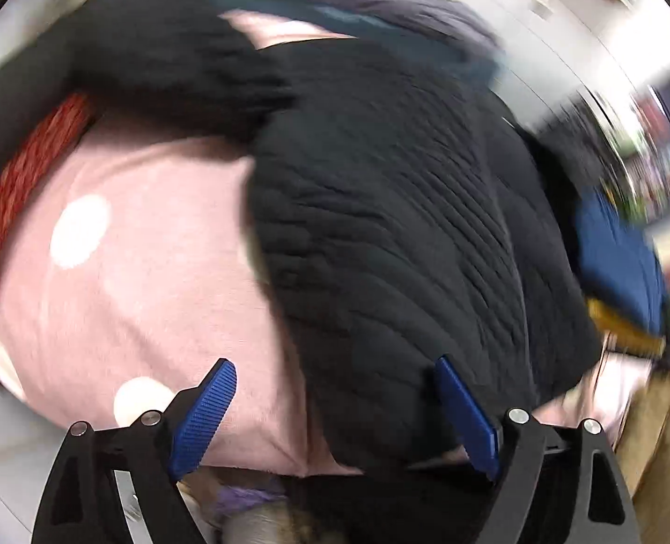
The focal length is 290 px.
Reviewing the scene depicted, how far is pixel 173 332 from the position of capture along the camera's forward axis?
0.204 metres

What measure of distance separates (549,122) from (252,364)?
1879mm

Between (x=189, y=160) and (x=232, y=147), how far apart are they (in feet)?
0.160

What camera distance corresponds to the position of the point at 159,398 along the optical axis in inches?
7.08

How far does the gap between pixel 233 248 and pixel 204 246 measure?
2.6cm

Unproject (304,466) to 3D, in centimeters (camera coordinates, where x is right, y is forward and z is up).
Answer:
(-2.5, 19.3, -15.6)

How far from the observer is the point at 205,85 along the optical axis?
204mm

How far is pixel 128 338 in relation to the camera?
0.188 metres

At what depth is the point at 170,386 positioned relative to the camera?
18.7 cm

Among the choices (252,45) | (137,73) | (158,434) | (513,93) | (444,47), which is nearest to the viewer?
(158,434)

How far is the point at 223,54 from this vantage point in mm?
198

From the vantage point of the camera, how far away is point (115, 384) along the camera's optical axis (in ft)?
0.561

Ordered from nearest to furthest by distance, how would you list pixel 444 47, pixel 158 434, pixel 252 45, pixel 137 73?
pixel 158 434 → pixel 137 73 → pixel 252 45 → pixel 444 47

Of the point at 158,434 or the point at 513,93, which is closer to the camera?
the point at 158,434

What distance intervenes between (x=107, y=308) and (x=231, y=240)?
0.426 ft

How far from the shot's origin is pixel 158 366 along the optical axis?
19.0 cm

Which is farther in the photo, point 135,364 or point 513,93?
point 513,93

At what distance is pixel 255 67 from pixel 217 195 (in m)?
0.134

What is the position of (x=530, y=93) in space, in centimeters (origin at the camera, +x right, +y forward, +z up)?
(112.1, 113.5, 104.1)

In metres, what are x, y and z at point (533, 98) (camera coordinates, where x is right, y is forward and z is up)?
(1.147, 1.147, 1.018)

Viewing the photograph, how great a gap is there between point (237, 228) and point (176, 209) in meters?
0.064

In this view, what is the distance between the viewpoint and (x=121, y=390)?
17.1 centimetres

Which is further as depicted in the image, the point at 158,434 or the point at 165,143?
the point at 165,143
